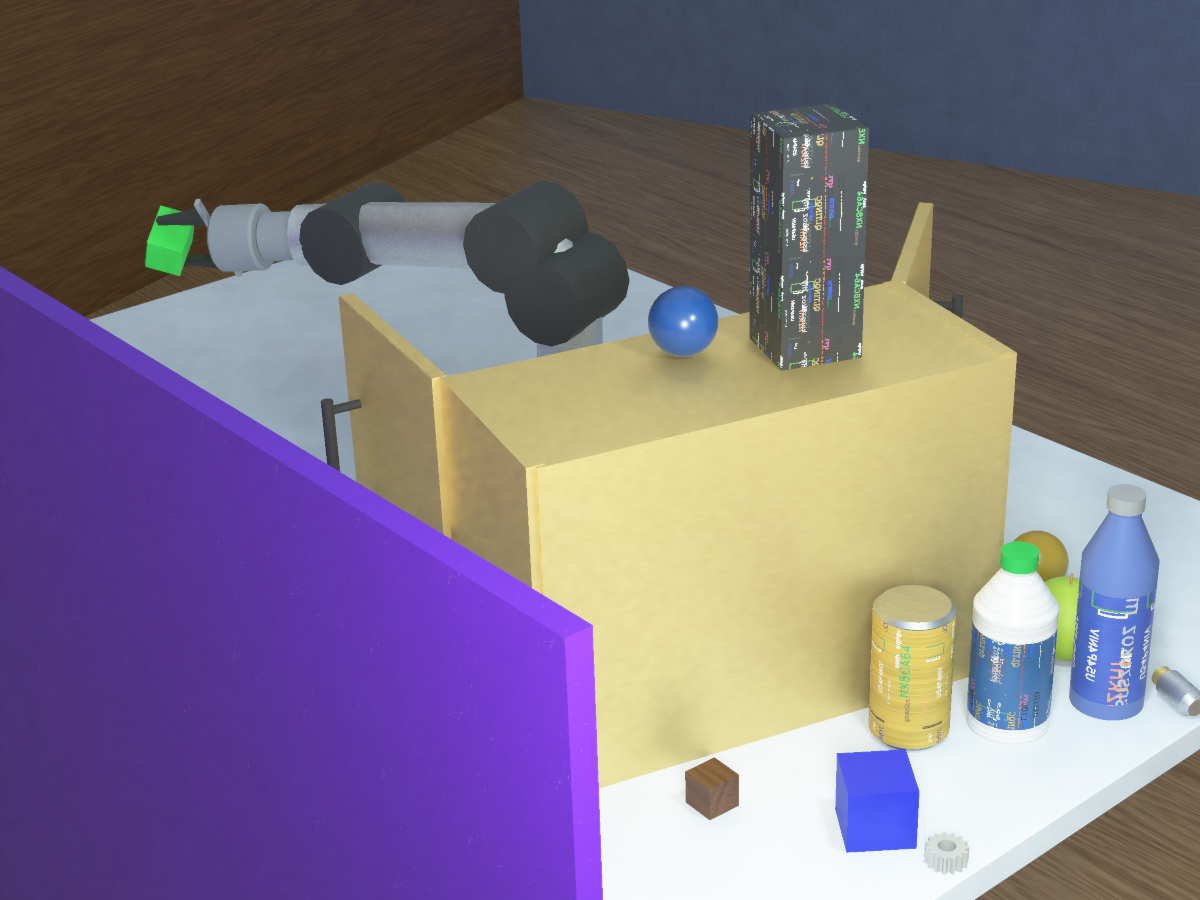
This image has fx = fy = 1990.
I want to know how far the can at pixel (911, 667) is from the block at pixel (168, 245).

1.08 meters

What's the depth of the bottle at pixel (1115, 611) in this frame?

1.60 meters

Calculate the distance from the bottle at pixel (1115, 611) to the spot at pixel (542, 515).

0.49 meters

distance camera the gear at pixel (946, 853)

1.48 meters

